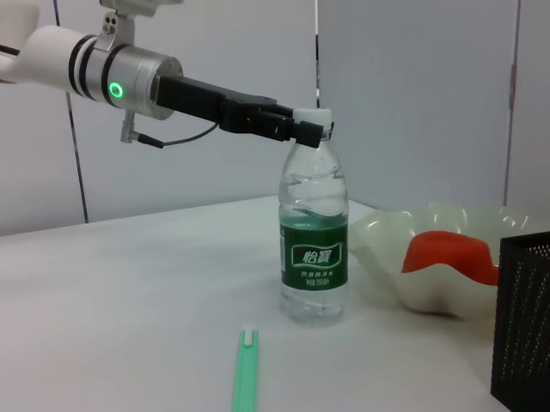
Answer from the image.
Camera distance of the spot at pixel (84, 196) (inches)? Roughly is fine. 32 inches, roughly.
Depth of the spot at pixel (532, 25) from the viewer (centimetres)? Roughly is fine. Roughly 53 centimetres from the viewpoint.
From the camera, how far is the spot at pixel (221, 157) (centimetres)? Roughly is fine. Maybe 87 centimetres.
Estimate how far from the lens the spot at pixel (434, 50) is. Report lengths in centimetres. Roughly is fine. The camera is 65 centimetres from the spot at pixel (434, 50).
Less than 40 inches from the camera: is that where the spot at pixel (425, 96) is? yes
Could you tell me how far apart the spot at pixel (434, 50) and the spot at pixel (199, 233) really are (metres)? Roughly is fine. It's about 0.39 metres.
